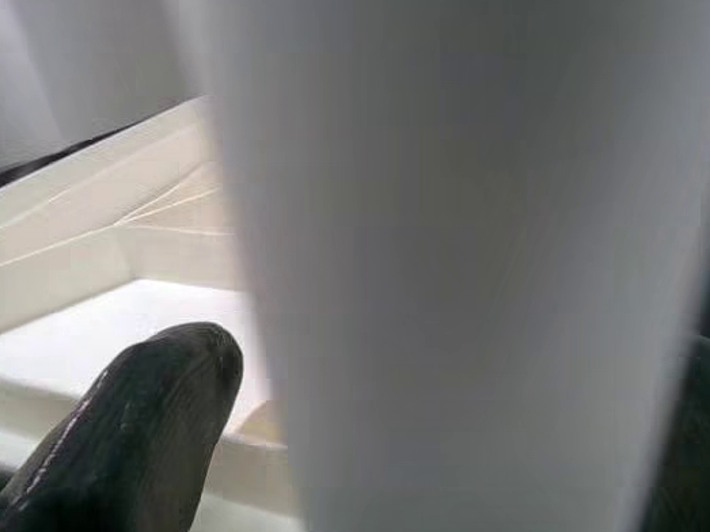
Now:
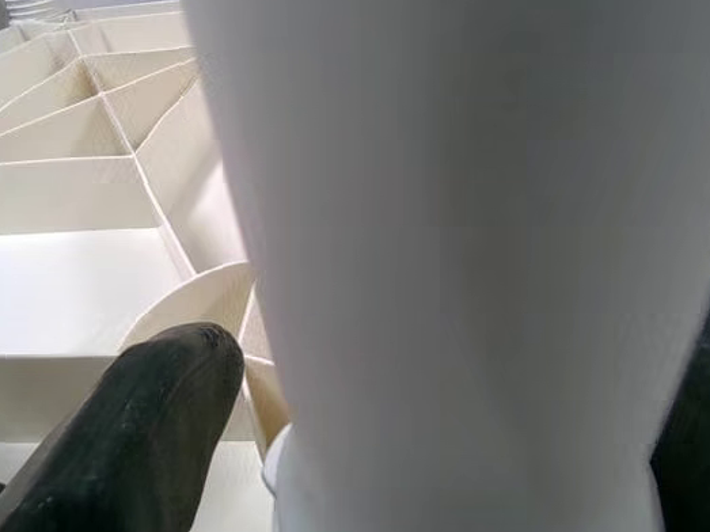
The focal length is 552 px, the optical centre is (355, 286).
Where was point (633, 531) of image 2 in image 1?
out of view
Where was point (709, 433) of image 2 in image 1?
on the gripper
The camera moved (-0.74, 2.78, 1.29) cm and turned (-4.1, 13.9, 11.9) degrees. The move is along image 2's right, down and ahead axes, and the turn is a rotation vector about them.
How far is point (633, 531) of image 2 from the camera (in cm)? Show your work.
Same point in image 1: out of view, so can't triangulate
Estimated depth ~ 6.4 cm
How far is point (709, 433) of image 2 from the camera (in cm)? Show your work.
Same point in image 1: it moves with the camera, so can't triangulate
Estimated depth ~ 6.3 cm
